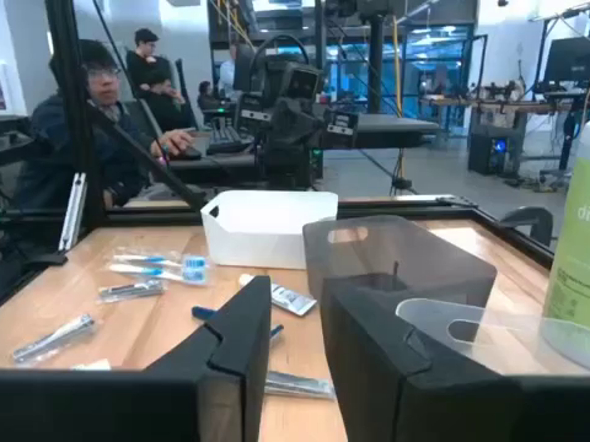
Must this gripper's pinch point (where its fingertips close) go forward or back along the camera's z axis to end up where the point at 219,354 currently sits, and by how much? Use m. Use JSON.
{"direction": "back", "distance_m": 0.047}

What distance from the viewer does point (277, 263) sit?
56.9 centimetres

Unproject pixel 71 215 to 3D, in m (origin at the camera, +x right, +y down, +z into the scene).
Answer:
(-0.394, -0.010, 0.675)

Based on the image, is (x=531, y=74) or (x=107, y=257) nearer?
(x=107, y=257)

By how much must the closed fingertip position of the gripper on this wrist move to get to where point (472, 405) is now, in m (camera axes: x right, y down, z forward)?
(0.017, 0.001, -0.065)

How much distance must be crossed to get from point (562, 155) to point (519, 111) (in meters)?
0.781

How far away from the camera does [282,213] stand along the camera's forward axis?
0.660m

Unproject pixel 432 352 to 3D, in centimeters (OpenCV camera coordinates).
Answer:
(2.2, 2.2, 6.7)

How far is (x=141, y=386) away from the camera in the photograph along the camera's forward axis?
34 millimetres

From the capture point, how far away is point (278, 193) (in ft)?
2.159

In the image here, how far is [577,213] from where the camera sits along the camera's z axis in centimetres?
36.7

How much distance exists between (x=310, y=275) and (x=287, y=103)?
24.0cm

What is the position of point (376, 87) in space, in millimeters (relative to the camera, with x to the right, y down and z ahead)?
(297, -491, 1498)

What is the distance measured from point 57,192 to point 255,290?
86.8 centimetres

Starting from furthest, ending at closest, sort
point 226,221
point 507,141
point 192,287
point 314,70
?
point 507,141 > point 226,221 > point 314,70 > point 192,287

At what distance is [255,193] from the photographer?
66.3cm

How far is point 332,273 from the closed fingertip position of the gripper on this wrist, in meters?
0.430

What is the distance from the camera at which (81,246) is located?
65.7cm

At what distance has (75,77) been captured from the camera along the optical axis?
2.119 ft

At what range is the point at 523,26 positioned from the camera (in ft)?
14.418

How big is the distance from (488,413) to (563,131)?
17.618 ft

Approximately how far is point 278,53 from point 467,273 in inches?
17.16

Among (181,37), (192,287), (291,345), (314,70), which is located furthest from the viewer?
(181,37)

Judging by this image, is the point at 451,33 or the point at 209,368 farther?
the point at 451,33

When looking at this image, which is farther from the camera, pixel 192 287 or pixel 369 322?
pixel 192 287

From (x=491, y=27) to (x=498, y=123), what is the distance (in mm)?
1041

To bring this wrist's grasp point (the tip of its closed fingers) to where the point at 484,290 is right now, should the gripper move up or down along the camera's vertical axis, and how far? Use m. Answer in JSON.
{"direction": "down", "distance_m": 0.044}
